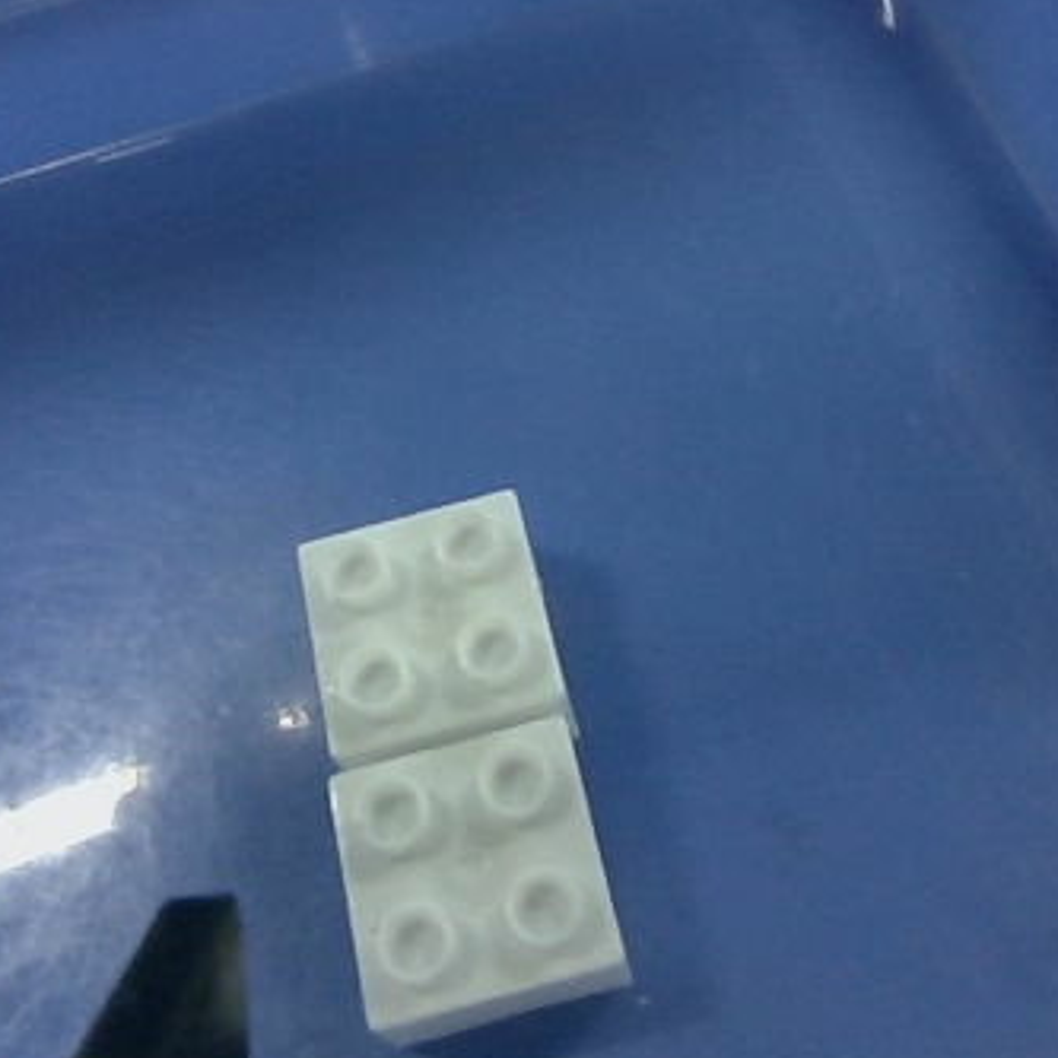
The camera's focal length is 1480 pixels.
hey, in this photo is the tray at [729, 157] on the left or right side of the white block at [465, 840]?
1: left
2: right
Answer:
2
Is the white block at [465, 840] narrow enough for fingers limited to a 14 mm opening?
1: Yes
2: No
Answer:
2
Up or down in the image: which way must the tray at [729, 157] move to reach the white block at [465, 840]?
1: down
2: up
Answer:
1
